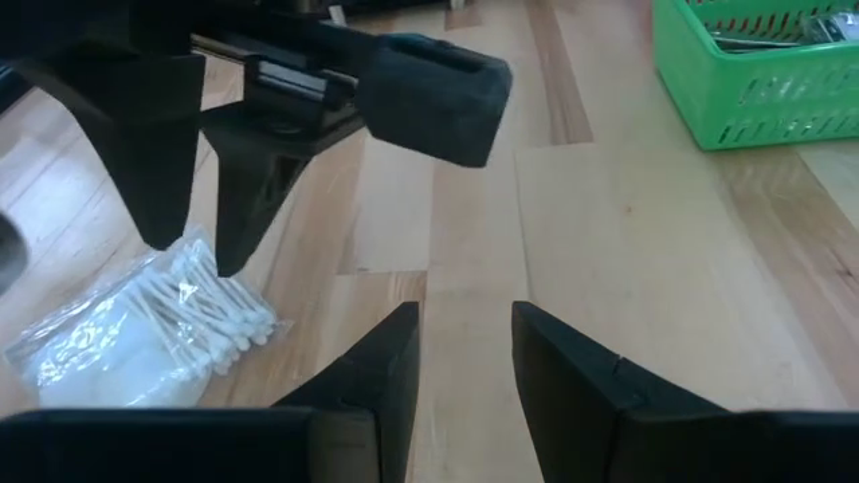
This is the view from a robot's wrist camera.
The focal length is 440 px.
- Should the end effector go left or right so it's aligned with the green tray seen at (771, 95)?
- right
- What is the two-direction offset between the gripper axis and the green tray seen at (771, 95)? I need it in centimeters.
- right 13.3 centimeters, then up 5.3 centimeters
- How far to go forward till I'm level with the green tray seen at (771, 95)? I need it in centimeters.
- roughly 9.7 centimeters
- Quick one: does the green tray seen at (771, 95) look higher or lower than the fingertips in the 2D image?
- higher
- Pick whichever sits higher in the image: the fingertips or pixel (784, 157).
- pixel (784, 157)
